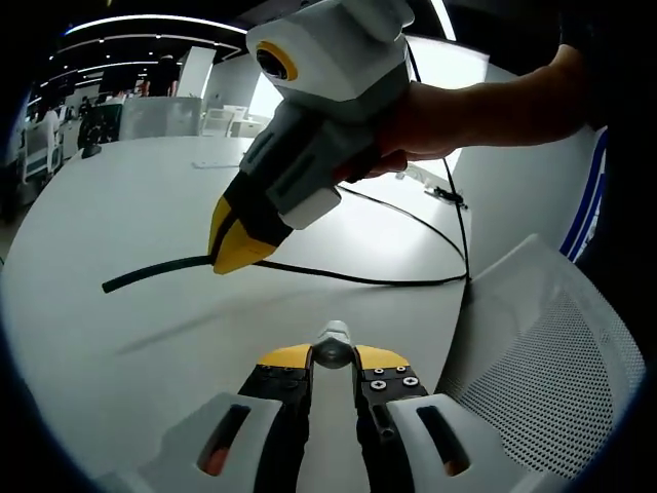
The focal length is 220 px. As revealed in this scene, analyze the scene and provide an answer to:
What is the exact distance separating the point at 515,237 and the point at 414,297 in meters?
2.52

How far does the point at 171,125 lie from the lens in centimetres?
71.4

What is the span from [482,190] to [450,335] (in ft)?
8.18

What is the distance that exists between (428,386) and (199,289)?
21.9 cm

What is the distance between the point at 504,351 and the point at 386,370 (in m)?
0.20

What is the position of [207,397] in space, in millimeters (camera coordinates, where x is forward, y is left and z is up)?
(94, 77, -92)

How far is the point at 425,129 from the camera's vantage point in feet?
0.35

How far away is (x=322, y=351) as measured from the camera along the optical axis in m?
0.11

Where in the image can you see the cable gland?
(332, 342)

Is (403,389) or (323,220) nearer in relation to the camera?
(403,389)

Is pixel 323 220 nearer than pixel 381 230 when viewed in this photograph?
Yes

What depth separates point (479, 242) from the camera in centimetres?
211.8

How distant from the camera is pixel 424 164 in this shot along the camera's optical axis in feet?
7.99

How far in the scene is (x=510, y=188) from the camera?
176.5 centimetres

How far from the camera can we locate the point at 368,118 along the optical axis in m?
0.09

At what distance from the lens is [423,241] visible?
1.488ft

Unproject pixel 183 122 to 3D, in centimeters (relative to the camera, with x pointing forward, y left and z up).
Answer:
(75.6, 74.7, 63.1)
